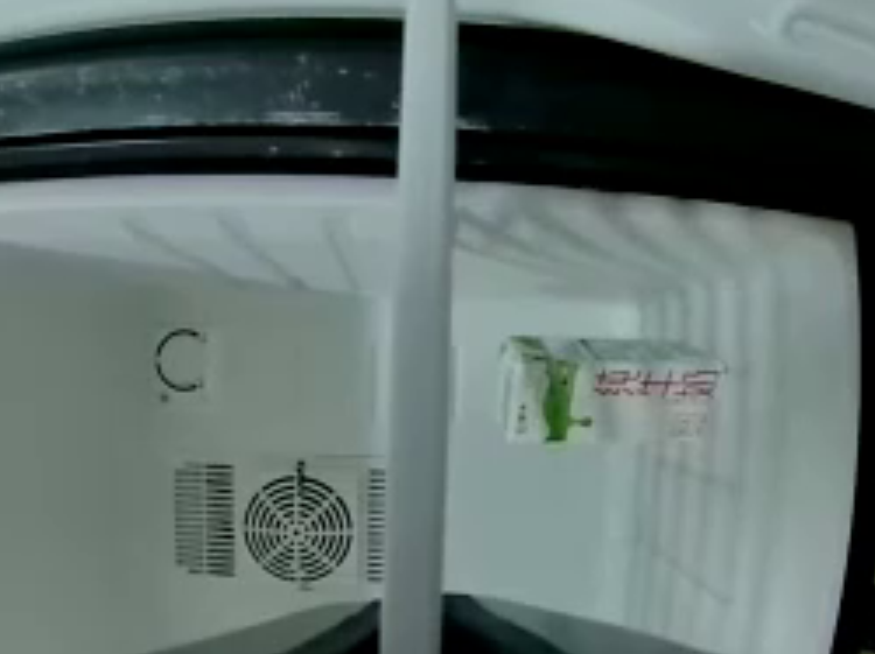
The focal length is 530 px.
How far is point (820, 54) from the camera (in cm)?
7.7
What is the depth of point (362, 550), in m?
0.371
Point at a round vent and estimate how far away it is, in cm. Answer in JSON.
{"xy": [292, 526], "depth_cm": 36.3}
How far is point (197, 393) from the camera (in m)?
0.373
